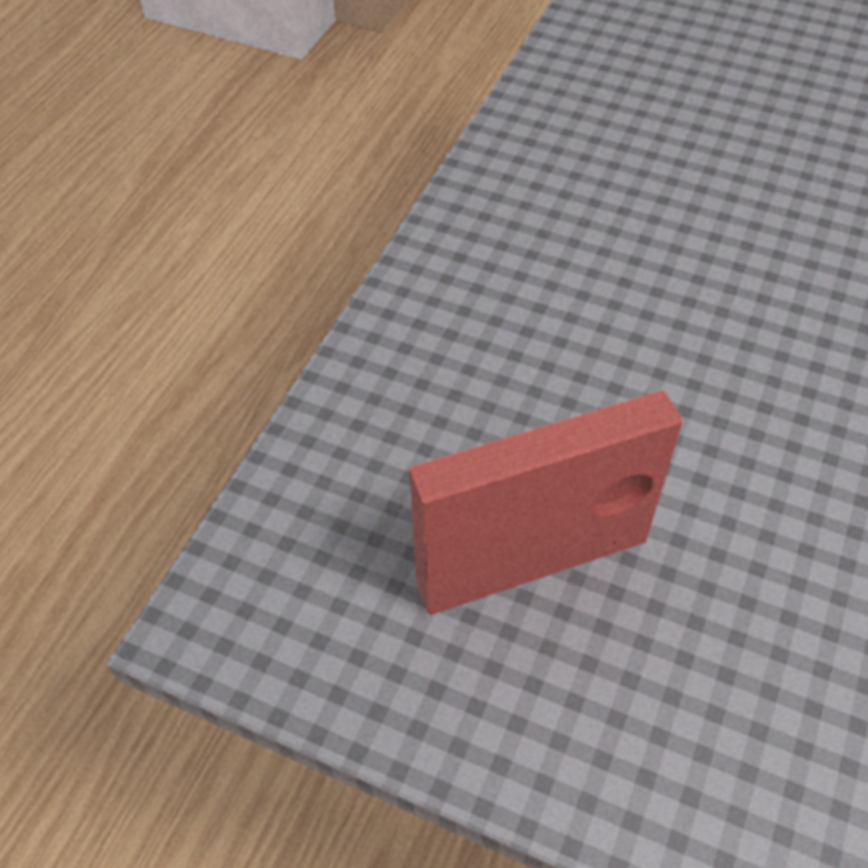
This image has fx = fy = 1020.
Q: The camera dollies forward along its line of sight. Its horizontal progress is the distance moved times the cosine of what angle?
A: 54°
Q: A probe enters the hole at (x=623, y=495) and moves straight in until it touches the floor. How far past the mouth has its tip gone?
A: 9 mm
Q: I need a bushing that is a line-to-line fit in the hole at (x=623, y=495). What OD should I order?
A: 41 mm
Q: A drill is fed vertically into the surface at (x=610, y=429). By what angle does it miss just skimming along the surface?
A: 90°
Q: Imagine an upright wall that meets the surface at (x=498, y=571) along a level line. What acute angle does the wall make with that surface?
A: 0°
